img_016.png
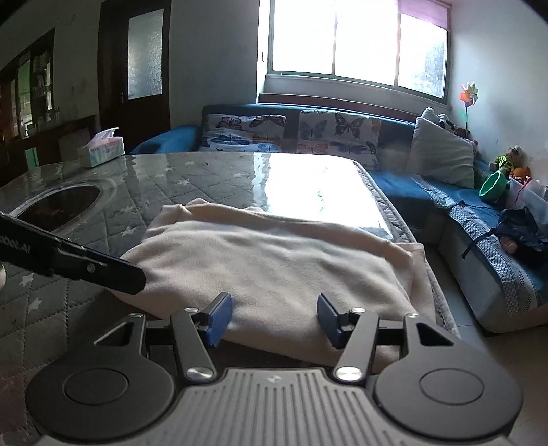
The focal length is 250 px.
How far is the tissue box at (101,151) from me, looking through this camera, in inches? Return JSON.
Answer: {"result_in": 22.1}
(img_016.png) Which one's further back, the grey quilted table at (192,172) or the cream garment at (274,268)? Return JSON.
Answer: {"result": "grey quilted table"}
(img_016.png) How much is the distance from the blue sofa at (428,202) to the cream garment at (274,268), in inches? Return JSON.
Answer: {"result_in": 57.4}
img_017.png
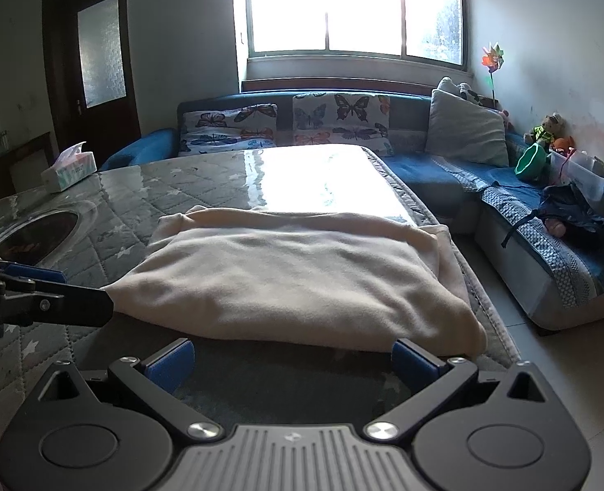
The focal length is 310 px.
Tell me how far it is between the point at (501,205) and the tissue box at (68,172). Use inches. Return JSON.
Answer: {"result_in": 64.4}
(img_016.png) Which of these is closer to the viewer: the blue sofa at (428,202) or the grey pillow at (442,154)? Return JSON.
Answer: {"result": "blue sofa"}
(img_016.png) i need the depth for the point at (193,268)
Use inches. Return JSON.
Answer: {"result_in": 7.5}
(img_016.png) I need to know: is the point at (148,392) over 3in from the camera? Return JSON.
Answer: {"result": false}
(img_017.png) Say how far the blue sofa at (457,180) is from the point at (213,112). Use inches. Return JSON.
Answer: {"result_in": 58.7}
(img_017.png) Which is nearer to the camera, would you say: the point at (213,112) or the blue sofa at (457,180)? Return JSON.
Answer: {"result": "blue sofa at (457,180)"}
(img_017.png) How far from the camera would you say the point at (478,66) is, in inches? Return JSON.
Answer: {"result_in": 84.2}
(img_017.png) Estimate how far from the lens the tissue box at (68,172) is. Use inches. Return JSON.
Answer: {"result_in": 21.6}
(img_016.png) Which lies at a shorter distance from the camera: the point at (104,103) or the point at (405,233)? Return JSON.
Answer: {"result": "point at (405,233)"}
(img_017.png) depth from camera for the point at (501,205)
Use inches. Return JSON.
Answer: {"result_in": 48.0}
